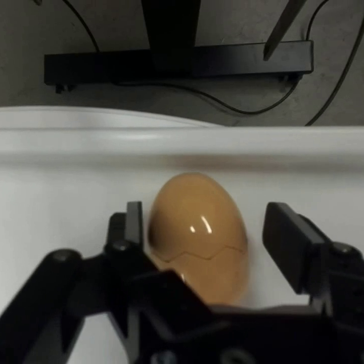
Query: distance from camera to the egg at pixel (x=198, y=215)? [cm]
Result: It's about 16.2 cm away.
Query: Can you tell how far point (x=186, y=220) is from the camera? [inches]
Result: Maybe 6.4 in.
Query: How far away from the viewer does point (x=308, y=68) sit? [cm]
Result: It's about 90.5 cm away.
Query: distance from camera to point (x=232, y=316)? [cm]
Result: Roughly 9.6 cm from the viewpoint.
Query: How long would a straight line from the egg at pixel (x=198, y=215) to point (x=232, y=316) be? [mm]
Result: Just about 69 mm.
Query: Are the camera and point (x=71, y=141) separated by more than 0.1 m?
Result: yes
